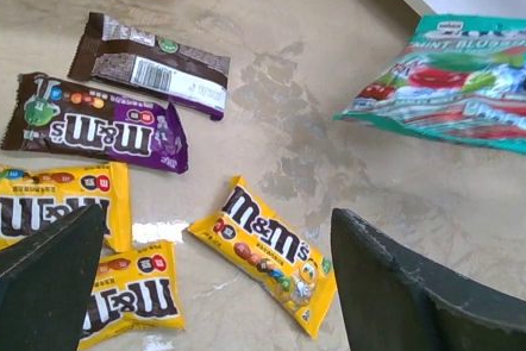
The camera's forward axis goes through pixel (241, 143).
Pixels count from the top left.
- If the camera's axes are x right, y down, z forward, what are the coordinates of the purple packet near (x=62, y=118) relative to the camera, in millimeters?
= (-125, -17, 324)
